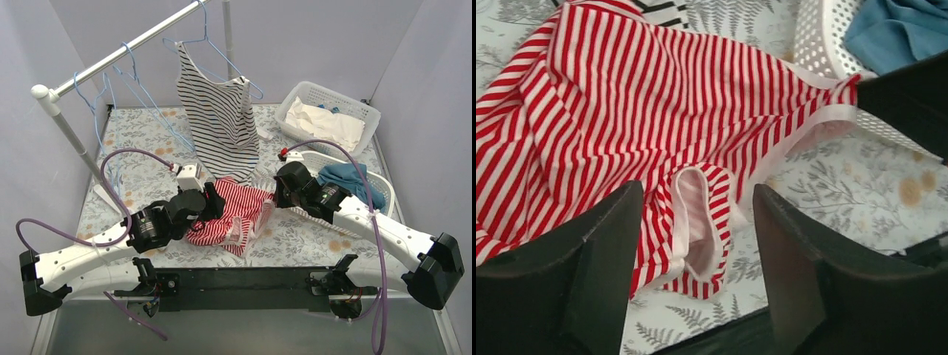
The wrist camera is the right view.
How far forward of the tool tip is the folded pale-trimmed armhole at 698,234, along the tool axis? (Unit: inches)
About 2.3 inches along the axis.
